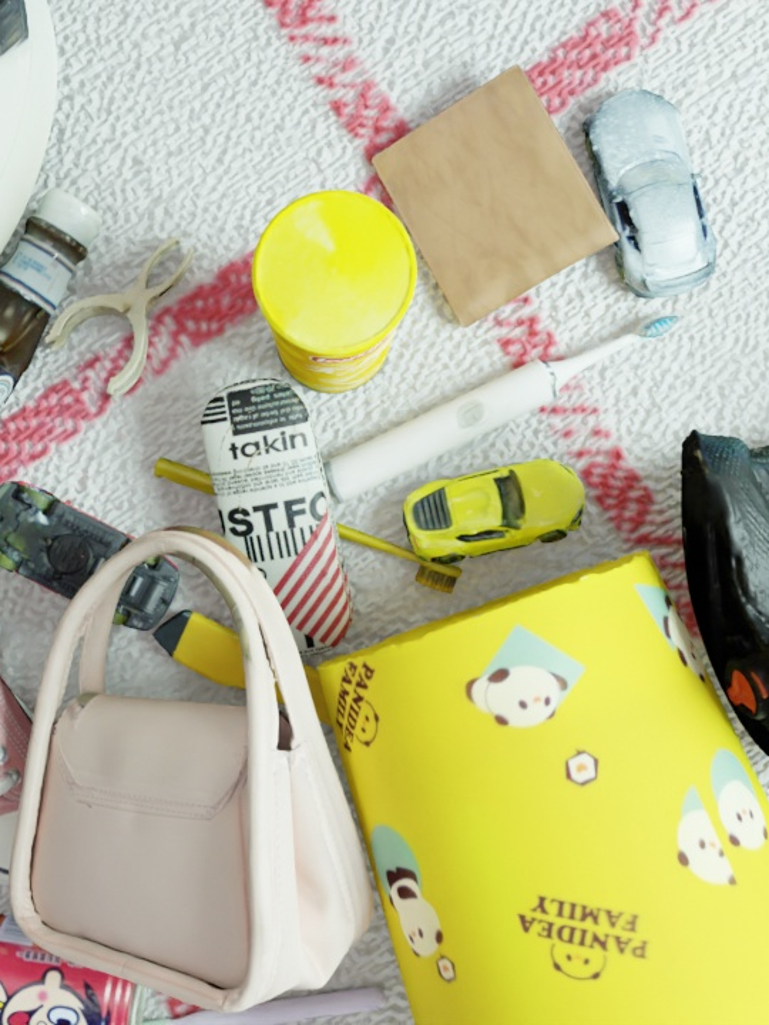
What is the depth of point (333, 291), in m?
0.63
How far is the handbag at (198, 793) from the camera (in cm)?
68.3
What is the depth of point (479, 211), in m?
0.74
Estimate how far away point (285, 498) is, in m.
0.71
